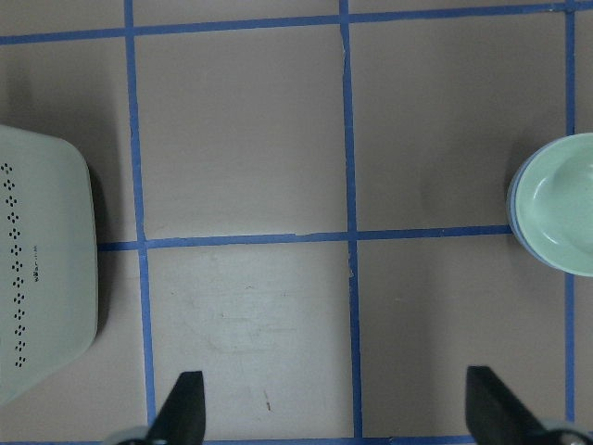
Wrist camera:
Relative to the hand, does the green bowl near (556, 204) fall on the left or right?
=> Right.
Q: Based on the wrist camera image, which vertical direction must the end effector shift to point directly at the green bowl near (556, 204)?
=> Up.
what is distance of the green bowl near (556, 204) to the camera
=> ~0.462m.
